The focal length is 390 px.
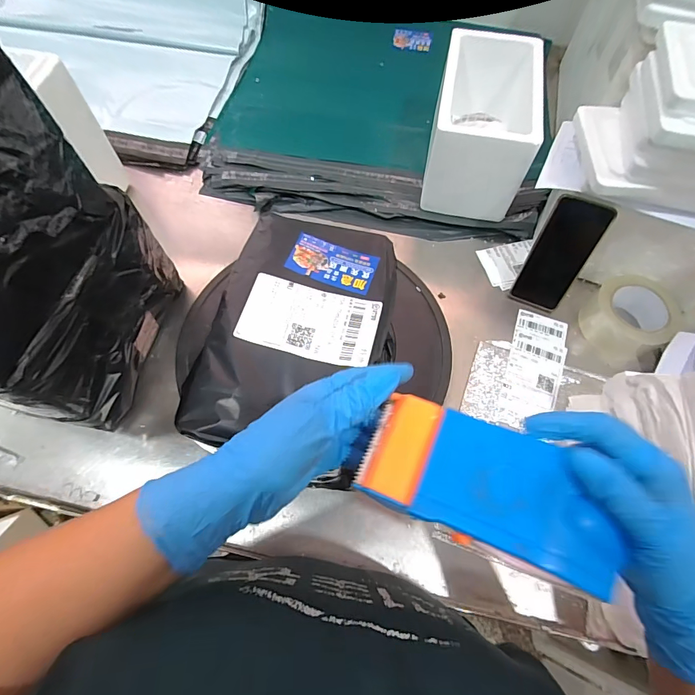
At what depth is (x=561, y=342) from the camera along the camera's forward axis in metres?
0.59

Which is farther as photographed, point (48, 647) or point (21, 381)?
point (21, 381)

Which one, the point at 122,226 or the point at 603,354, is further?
the point at 603,354

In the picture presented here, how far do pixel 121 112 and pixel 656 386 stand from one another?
989mm

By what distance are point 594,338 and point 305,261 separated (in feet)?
1.52

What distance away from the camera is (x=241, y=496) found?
215 millimetres

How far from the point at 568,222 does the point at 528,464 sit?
0.44 meters

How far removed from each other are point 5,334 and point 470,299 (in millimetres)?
584

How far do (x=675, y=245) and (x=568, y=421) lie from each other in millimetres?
458

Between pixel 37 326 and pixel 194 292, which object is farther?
pixel 194 292

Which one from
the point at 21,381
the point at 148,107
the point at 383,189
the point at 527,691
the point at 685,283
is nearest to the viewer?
the point at 527,691

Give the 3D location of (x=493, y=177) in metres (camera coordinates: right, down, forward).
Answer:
(0.222, -0.258, 0.594)

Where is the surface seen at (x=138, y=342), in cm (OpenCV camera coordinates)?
(-28.2, -0.7, 52.8)

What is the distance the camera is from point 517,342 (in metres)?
0.59

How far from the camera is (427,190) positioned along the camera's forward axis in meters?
0.65

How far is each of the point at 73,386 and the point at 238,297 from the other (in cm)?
22.8

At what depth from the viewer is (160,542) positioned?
0.687 ft

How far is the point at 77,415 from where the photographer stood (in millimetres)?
467

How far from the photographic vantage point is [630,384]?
477 mm

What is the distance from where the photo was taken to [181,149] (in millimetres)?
744

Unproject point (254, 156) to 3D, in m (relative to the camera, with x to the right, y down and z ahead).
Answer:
(-0.171, -0.352, 0.719)

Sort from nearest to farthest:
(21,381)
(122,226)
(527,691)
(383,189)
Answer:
(527,691), (21,381), (122,226), (383,189)

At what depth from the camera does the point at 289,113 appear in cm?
81.2
